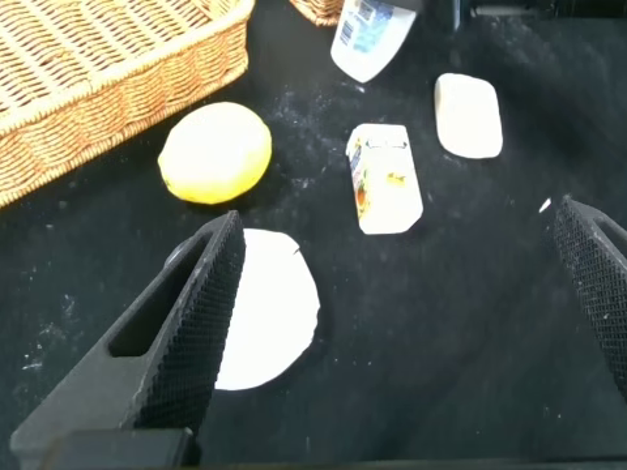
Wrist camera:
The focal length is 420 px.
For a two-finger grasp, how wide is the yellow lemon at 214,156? About 0.078 metres
